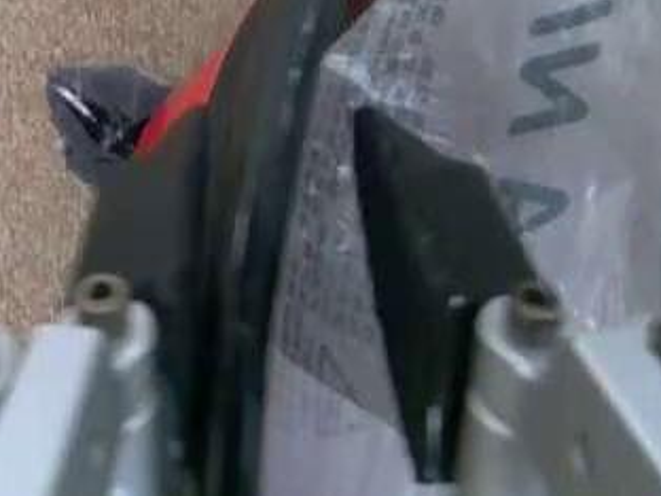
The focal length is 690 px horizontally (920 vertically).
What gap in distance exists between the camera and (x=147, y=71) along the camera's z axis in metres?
0.347

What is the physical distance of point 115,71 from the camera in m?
0.342

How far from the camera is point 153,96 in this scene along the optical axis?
1.131 ft

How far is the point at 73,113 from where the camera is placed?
332mm

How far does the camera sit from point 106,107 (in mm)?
337

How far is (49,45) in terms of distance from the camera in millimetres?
333
